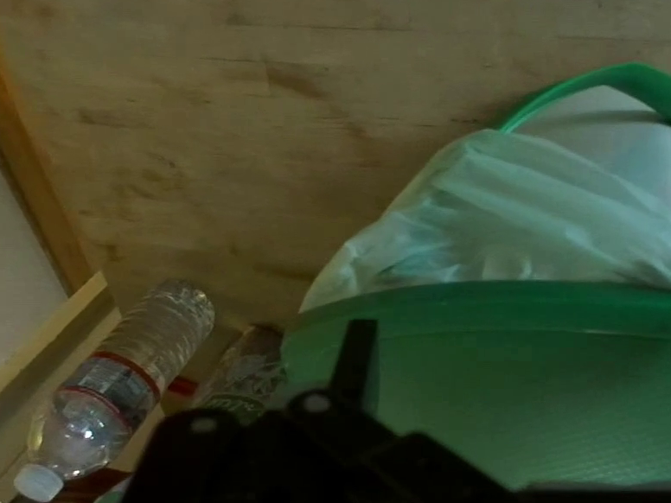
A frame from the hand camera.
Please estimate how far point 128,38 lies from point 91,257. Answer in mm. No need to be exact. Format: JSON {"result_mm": 231}
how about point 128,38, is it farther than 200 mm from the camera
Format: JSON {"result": true}
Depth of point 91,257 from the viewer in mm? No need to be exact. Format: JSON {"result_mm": 611}
